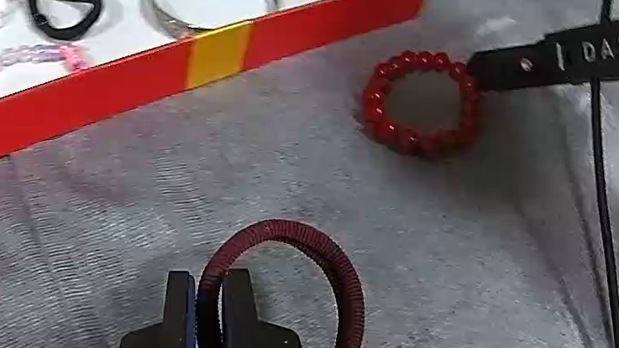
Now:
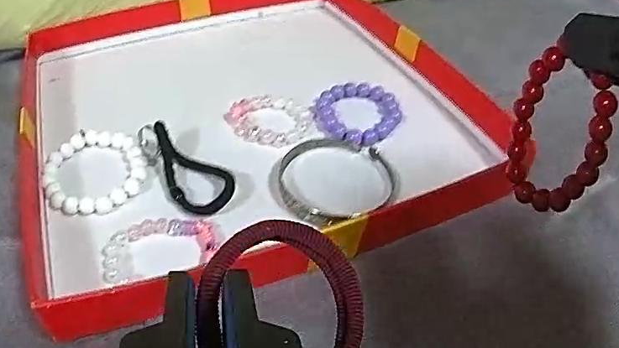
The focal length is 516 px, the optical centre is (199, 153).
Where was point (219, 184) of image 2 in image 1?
[86, 8]
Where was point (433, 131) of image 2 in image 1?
out of view
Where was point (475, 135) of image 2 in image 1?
out of view
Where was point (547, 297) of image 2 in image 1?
[455, 119]
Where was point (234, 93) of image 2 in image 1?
out of view
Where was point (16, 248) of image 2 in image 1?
out of view
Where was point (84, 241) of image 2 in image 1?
out of view
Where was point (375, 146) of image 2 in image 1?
out of view
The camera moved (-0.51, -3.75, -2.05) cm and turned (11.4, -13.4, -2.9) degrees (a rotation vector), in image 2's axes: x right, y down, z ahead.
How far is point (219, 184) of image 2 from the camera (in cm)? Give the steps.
Match in image 1: (86, 8)
Lens distortion: too large to triangulate
Depth ≈ 27.7 cm
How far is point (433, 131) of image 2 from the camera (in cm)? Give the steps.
Match in image 1: out of view, so can't triangulate
Depth ≈ 29.1 cm
